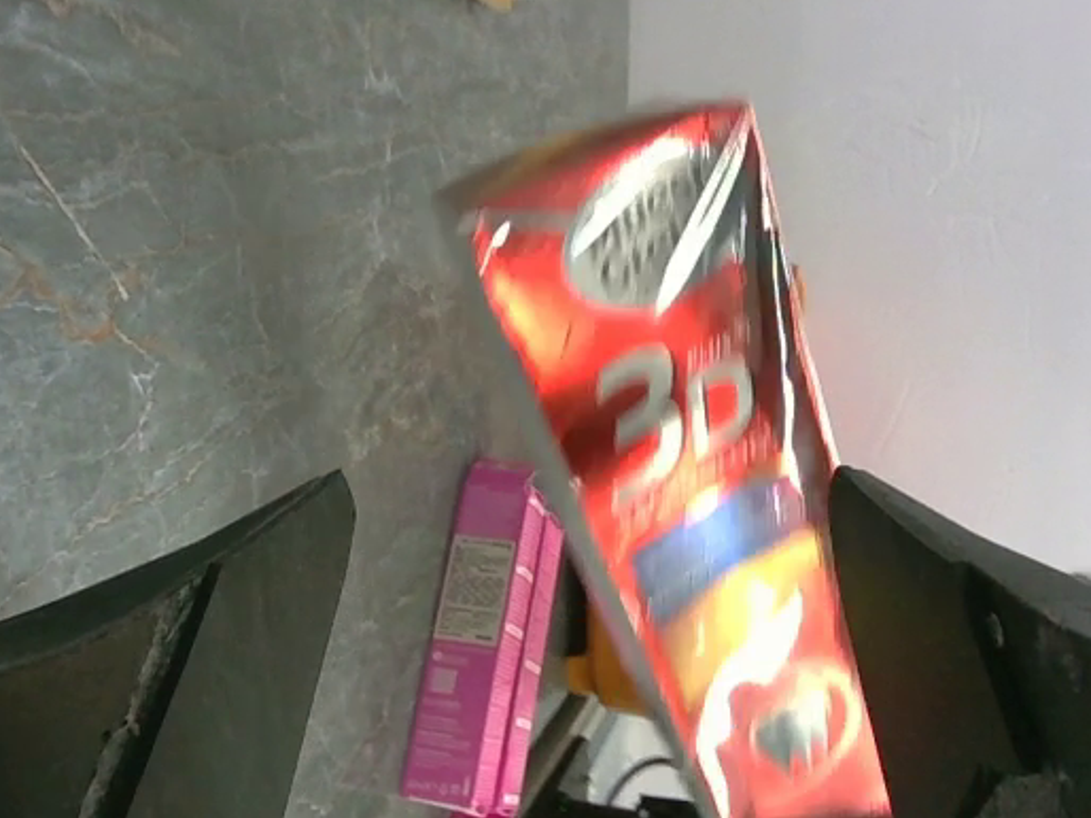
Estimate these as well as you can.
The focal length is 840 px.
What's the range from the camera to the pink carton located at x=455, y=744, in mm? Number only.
399
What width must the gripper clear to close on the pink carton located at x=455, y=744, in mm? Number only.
47
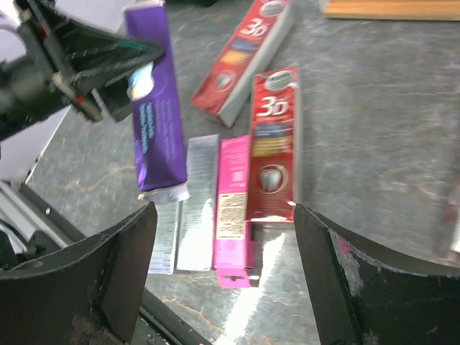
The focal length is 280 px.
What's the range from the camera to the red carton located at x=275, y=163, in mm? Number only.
317
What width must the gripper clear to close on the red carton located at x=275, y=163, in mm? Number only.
59
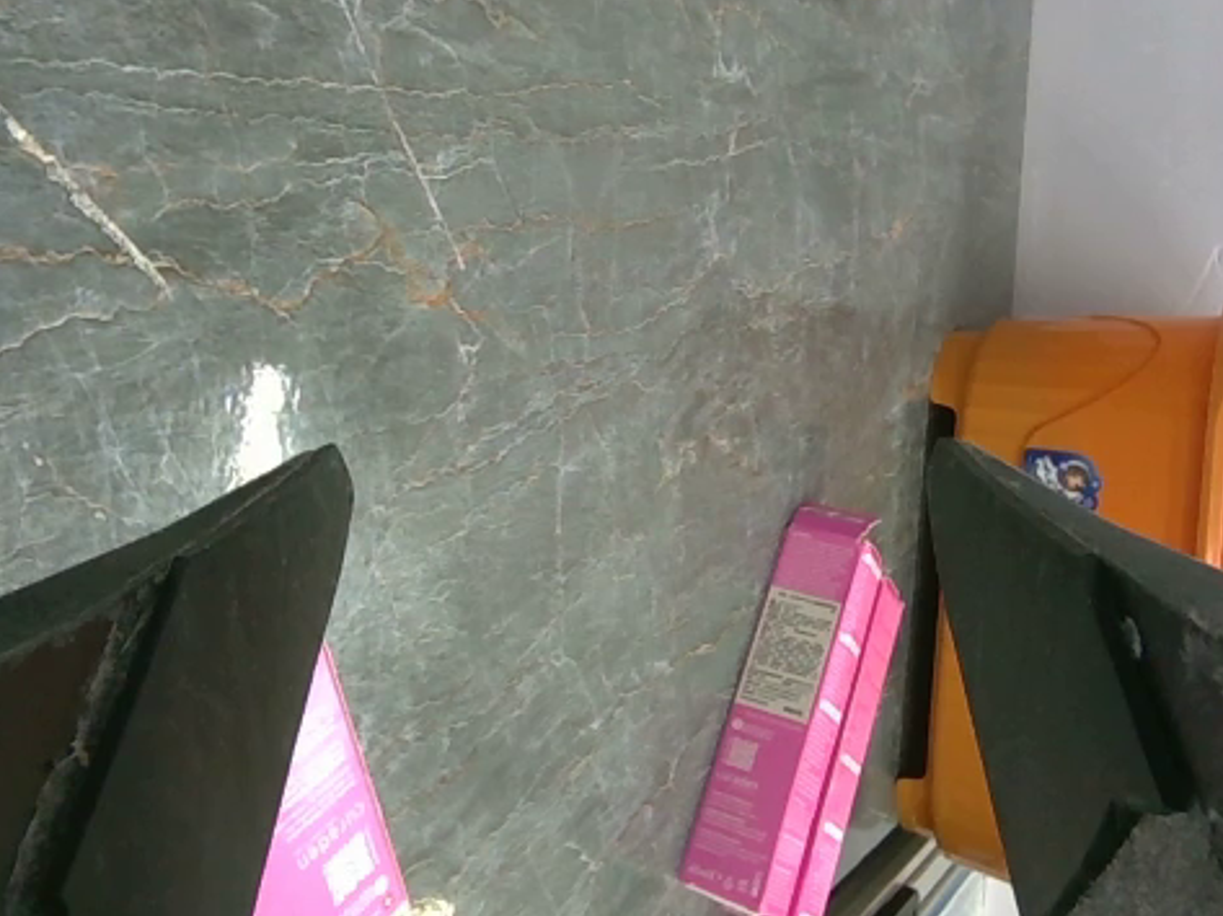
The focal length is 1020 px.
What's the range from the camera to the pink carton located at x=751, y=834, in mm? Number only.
408
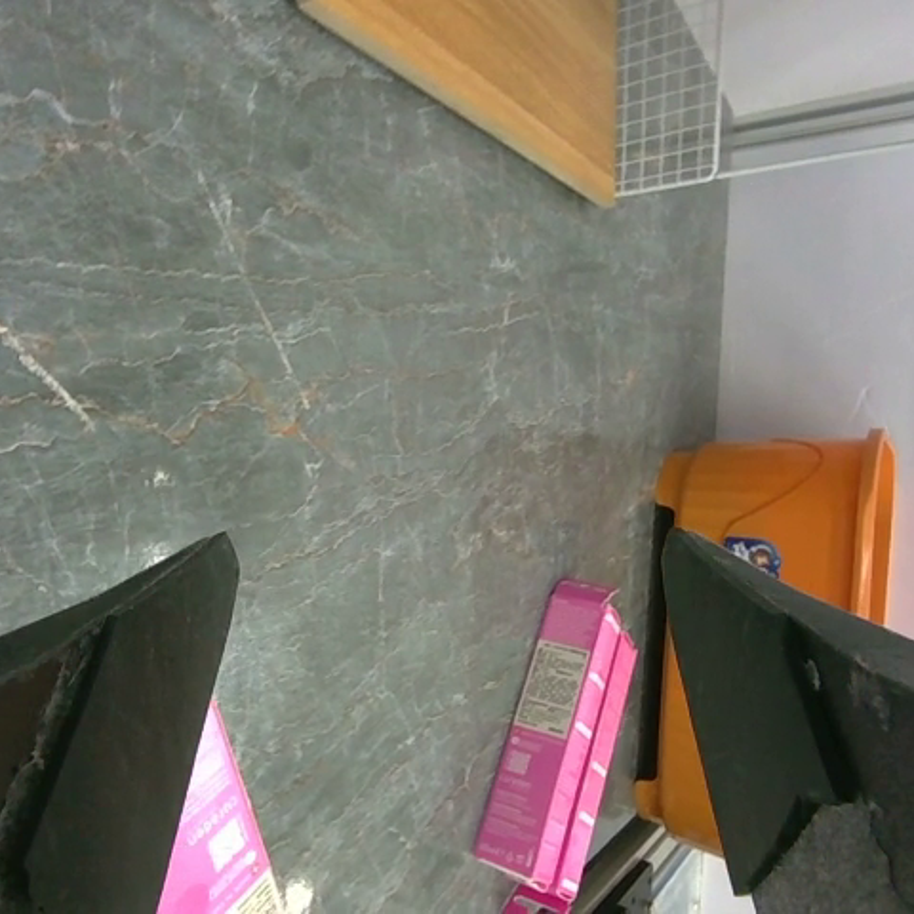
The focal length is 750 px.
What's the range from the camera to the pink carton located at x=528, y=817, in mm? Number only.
410
